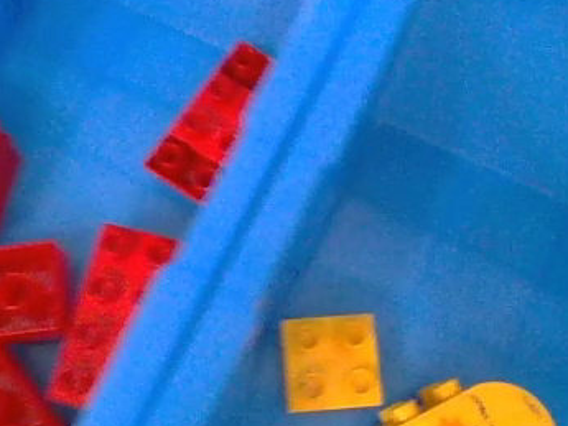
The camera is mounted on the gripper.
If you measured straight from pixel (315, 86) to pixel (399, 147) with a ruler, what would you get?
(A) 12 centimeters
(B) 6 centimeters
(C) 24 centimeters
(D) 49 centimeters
A
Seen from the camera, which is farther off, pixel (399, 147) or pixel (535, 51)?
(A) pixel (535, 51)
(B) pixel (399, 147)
B
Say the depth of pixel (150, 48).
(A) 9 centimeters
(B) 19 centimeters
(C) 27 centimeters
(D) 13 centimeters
C
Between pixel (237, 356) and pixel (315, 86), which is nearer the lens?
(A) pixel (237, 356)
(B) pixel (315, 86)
A
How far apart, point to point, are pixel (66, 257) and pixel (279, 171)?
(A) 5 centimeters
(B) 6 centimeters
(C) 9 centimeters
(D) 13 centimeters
D
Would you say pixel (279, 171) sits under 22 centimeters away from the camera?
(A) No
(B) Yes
B
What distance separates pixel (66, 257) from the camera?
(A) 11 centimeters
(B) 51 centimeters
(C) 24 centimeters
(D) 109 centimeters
C
